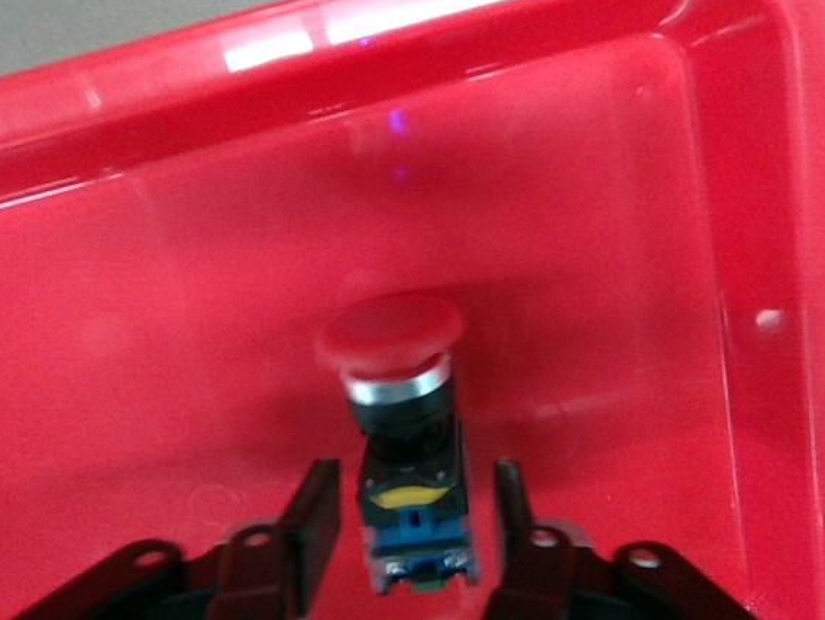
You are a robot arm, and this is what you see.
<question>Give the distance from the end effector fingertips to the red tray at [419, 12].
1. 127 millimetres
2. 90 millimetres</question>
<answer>1</answer>
